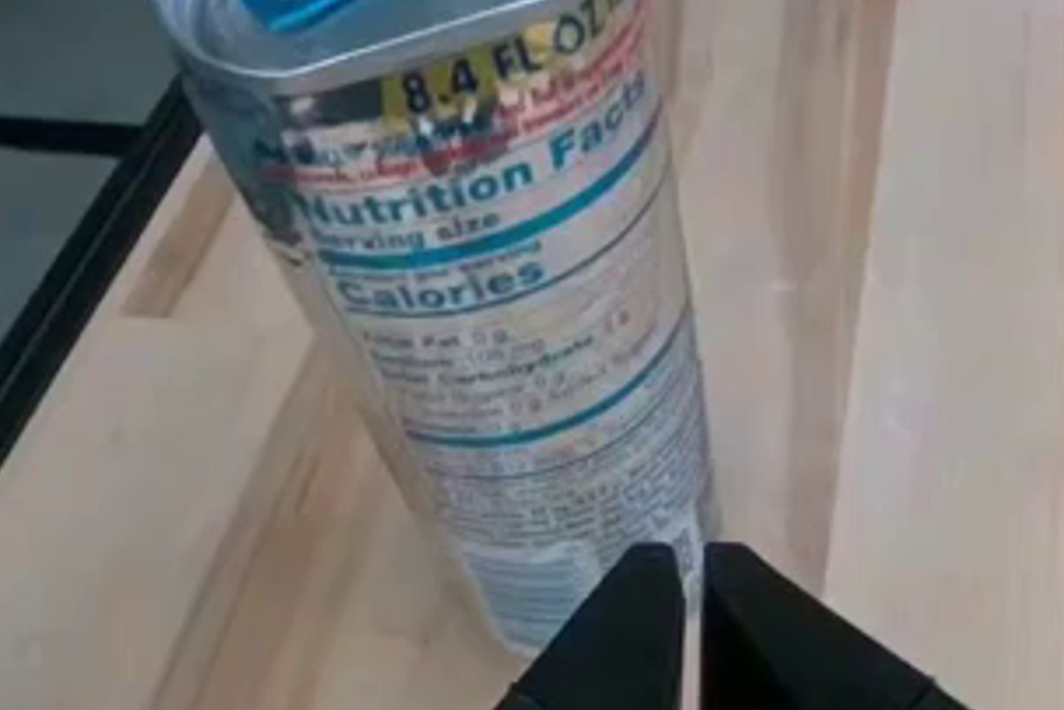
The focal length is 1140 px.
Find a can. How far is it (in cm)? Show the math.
Position in the image: (467, 246)
Opposite edges: (291, 279), (668, 157)
Size in pixels = sqrt((668 - 291)**2 + (279 - 157)**2) = 396 px
Real size ~ 4.7 cm
Distance = focal length * real size / size in pixels = 1140 * 4.7 / 396 = 13.5 cm
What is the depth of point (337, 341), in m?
0.14
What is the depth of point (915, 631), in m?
0.21
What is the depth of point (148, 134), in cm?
33.1
